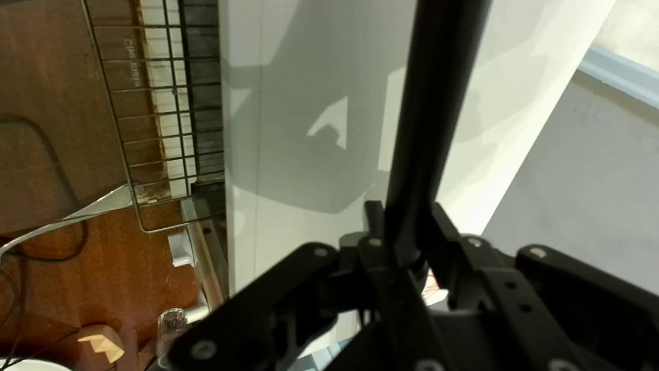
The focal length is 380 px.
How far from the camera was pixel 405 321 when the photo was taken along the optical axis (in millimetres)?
83

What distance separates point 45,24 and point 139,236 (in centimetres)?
22.4

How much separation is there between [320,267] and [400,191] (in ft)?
0.15

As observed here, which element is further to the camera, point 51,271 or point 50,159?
point 51,271

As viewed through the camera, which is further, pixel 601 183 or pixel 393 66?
pixel 601 183

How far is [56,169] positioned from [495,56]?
1.134 feet

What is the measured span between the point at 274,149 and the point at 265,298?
0.08 meters

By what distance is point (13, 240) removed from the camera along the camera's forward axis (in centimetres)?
34.0

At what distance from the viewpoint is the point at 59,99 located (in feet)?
0.95

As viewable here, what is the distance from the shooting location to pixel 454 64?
4.25 inches

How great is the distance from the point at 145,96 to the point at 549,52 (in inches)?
11.26

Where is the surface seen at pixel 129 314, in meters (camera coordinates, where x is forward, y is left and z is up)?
(0.480, 0.258, -0.161)

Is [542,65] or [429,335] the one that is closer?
[429,335]

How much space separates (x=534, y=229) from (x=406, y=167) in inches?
67.12

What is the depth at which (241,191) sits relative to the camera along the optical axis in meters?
0.17

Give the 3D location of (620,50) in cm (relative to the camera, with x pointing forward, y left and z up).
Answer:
(130.3, -99.2, 47.3)

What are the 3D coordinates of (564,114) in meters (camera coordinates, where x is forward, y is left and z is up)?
(1.455, -0.891, 0.280)

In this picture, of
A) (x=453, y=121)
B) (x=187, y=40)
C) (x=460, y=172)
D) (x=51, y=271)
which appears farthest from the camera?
(x=51, y=271)

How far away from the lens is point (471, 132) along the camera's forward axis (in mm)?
222

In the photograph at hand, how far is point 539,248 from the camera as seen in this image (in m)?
0.12

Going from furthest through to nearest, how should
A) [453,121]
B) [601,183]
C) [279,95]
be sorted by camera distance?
1. [601,183]
2. [279,95]
3. [453,121]

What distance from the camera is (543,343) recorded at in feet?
0.25

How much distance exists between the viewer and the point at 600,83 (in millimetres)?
1341
